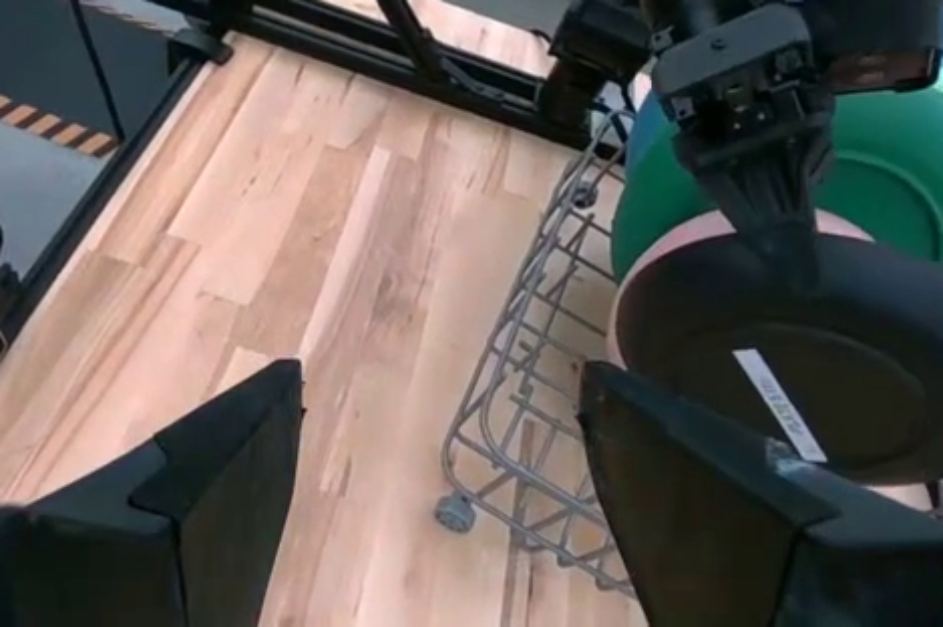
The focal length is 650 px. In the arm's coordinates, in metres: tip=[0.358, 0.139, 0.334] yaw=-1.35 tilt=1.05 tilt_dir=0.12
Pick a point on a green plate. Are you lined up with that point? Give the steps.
Green plate: at (915, 183)
Going straight down, the gripper lands: below the picture
Gap right in the picture: about 0.349 m
Gap up in the picture: about 0.241 m
Picture right, in the arm's axes = (cos(yaw), sin(yaw)) = (cos(-1.35), sin(-1.35)) = (0.219, -0.976)
Picture up, in the arm's axes = (-sin(yaw), cos(yaw)) = (0.976, 0.219)
Move = gap right * picture right + gap up * picture up = 0.349 * (0.219, -0.976) + 0.241 * (0.976, 0.219) = (0.312, -0.288) m
Target = tip + move = (0.358, 0.139) + (0.312, -0.288) = (0.670, -0.149) m
Length of the move = sqrt(0.312^2 + (-0.288)^2) = 0.425 m
Lined up (within 0.02 m)? 0.425 >= 0.02, so no
